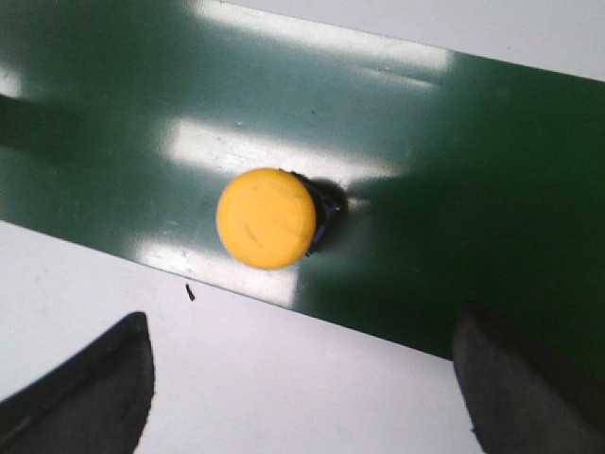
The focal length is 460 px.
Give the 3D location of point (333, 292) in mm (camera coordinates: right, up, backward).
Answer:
(18, -40, -243)

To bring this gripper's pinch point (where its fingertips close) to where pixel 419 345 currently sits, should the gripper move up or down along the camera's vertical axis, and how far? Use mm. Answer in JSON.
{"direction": "down", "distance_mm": 34}

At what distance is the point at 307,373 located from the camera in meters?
0.323

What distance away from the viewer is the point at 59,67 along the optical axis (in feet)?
0.890

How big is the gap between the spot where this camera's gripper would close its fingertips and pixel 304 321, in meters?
0.210

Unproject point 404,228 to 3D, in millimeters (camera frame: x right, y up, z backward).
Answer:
(53, -6, -234)

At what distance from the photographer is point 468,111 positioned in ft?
0.737

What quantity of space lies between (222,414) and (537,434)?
0.293 meters

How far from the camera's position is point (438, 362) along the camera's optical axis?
30.6 centimetres

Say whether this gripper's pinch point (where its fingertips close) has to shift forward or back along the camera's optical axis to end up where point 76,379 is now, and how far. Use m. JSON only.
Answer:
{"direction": "back", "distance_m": 0.034}

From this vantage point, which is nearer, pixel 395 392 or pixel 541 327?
pixel 541 327

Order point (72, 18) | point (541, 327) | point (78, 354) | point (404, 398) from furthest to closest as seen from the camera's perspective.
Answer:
point (404, 398) > point (72, 18) > point (541, 327) > point (78, 354)

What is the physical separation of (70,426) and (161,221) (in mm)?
192

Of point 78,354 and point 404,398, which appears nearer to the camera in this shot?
point 78,354

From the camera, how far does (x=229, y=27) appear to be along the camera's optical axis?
0.249 meters

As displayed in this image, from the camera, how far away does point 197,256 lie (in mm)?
258

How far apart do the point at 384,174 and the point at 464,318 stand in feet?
0.436

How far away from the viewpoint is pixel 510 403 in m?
0.090

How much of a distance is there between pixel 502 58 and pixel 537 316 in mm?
154

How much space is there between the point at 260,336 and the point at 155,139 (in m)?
0.154

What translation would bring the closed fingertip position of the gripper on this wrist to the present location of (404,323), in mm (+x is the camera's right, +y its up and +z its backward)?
(50, -22, -121)

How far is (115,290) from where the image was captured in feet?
1.146

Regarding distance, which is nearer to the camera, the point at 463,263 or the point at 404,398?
the point at 463,263

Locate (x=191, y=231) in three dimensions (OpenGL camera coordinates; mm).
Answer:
(-60, -8, -258)

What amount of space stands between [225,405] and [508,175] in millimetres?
245

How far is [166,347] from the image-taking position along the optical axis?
1.127 ft

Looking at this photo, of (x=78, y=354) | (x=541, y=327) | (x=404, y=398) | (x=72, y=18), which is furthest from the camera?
(x=404, y=398)
